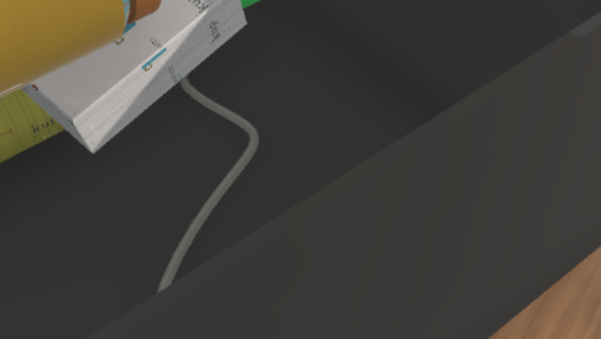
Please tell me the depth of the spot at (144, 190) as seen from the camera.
46.5 cm
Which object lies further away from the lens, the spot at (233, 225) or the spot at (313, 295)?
The spot at (233, 225)
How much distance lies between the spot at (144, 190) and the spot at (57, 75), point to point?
9.7 cm
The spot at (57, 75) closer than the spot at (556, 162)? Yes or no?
No
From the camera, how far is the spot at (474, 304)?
36.6 cm
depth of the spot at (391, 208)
26.8 cm
